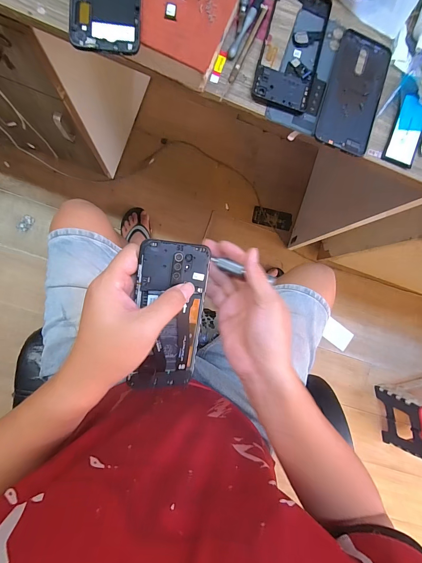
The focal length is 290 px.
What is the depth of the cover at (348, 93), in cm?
39.2
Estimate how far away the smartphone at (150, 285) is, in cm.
30.5
